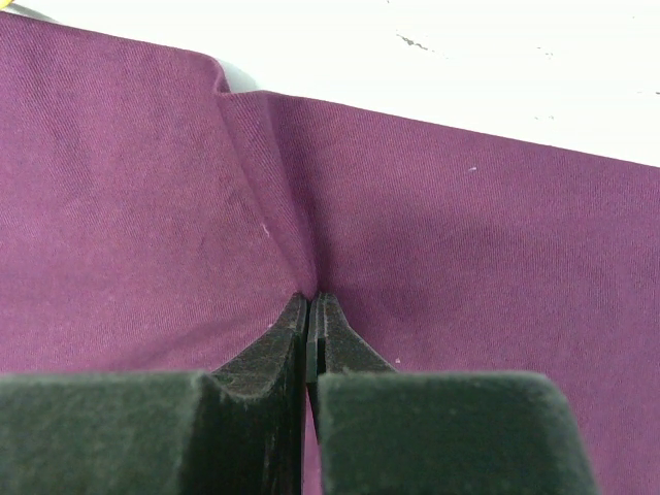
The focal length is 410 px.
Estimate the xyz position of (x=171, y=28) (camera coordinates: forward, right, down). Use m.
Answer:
(0.121, -0.048, -0.066)

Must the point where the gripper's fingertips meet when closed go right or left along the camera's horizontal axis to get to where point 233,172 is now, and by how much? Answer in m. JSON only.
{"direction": "left", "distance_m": 0.027}

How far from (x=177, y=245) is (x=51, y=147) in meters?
0.053

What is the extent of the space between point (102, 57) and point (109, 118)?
0.062 ft

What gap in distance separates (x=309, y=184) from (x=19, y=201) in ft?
0.336

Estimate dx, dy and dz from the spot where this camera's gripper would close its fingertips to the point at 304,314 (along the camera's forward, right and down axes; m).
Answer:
(-0.029, -0.001, 0.001)

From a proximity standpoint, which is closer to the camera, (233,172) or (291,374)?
(291,374)

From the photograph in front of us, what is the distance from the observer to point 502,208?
139 millimetres

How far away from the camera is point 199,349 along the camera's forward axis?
0.156m

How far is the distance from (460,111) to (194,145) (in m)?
0.088

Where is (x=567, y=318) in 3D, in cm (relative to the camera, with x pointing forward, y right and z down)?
(15.0, 8.8, 2.6)

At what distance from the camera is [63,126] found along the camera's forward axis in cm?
13.4

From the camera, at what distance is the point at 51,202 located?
0.141m

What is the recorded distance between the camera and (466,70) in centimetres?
12.4

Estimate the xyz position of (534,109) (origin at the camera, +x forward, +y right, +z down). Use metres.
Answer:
(0.128, 0.065, -0.045)

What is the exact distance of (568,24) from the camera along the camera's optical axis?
120 mm

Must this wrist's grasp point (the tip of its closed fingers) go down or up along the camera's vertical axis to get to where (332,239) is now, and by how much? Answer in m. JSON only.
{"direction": "up", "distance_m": 0.022}

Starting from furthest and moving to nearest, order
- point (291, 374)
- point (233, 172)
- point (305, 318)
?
point (233, 172) → point (305, 318) → point (291, 374)

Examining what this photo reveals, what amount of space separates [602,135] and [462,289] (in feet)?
0.224

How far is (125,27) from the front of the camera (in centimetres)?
12.1

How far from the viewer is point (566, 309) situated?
0.149m

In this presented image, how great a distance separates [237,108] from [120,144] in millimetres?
45

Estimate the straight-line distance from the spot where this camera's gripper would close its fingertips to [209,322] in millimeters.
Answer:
40

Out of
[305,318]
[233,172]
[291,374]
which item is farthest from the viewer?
[233,172]

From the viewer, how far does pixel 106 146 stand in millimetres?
137

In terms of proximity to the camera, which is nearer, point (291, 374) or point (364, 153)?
point (291, 374)
